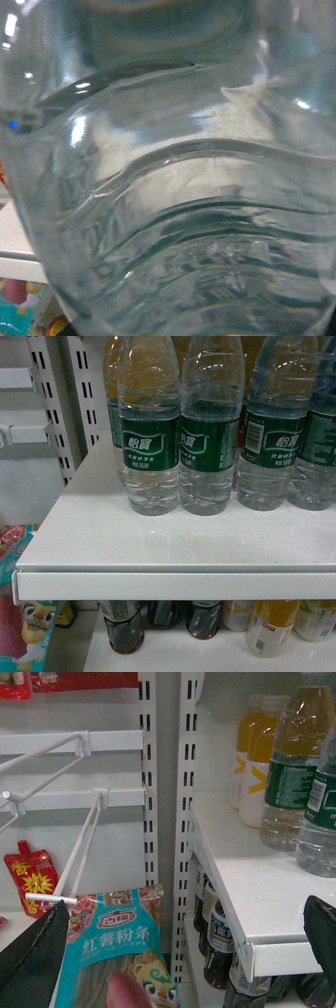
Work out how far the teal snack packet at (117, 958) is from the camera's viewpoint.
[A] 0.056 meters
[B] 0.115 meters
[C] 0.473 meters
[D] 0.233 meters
C
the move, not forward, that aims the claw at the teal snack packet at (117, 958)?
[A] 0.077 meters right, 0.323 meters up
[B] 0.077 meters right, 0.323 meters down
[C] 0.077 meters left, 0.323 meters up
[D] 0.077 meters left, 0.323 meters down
D
